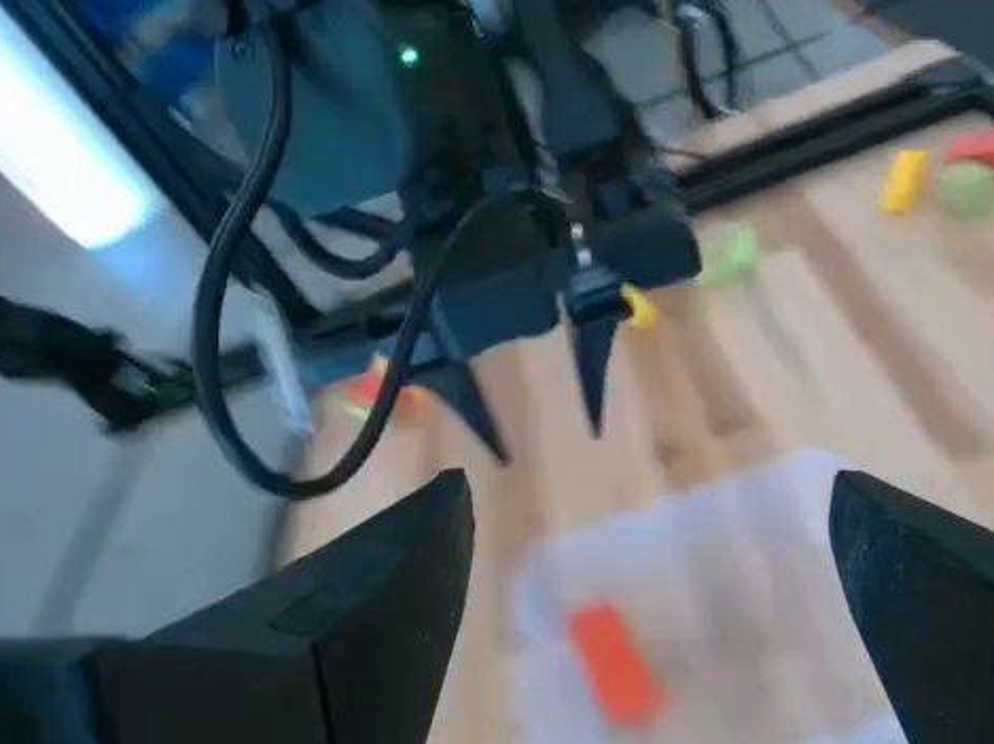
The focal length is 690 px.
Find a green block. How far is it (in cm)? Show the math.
Position in the image: (967, 181)
Edge pixels: (969, 164), (969, 217)
Size in the image = 217 - 164 = 53 px
Real size ~ 4.3 cm
Distance = focal length * real size / size in the image = 690 * 4.3 / 53 = 56.0 cm
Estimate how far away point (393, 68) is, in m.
0.209
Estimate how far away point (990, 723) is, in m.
0.070
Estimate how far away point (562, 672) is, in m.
0.421
